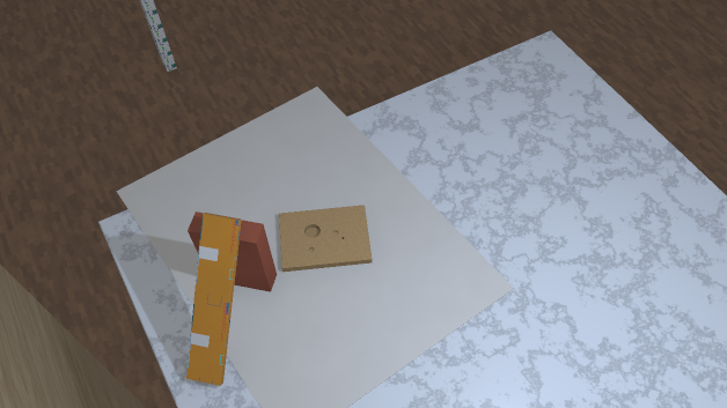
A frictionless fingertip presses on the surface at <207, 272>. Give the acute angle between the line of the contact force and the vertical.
42 deg
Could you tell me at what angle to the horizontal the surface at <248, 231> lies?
0 deg
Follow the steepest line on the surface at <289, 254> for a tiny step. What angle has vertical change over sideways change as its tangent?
0 deg
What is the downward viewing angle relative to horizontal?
54 deg
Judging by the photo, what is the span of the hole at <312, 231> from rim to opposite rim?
2.8 centimetres
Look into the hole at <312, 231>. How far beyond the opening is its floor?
1.0 centimetres
